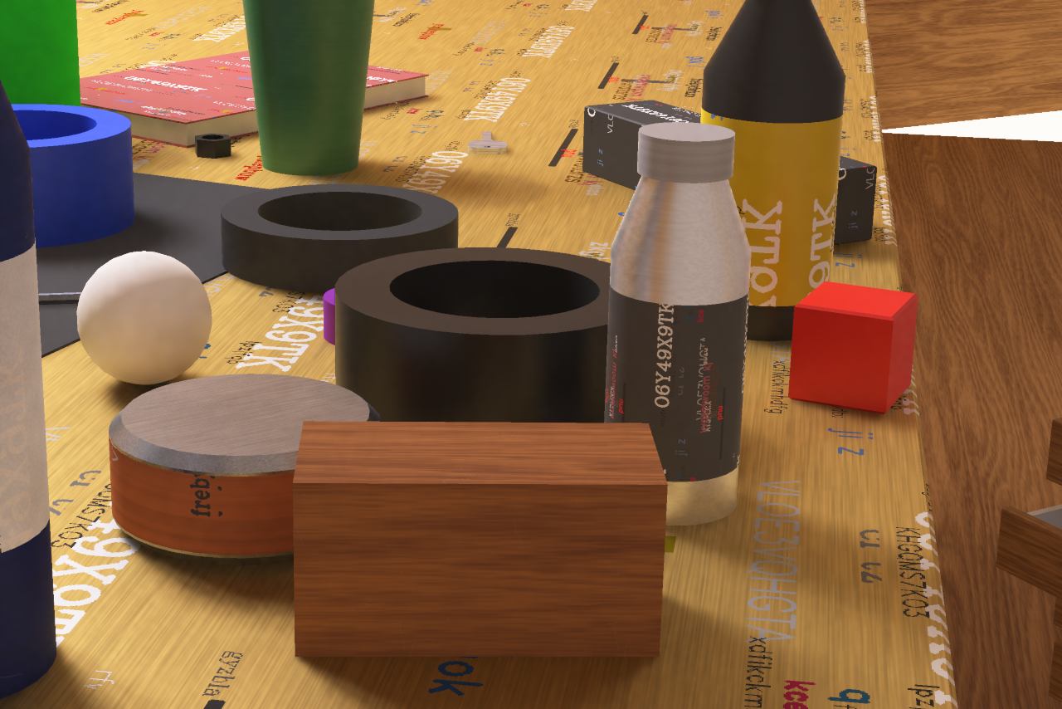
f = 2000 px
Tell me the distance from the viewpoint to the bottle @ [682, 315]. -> Roughly 61.5 cm.
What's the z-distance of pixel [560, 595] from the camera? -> I'd say 54.0 cm.
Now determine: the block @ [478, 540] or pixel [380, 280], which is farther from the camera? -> I'd go with pixel [380, 280].
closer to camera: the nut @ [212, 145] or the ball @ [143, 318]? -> The ball sits closer.
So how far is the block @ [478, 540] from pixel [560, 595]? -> Around 2.8 cm, point to point.
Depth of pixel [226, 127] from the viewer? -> 118.9 cm, roughly.
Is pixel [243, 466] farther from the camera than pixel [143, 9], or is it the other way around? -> Pixel [143, 9], I'd say.
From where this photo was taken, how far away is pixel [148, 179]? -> Somewhere near 107.9 cm.
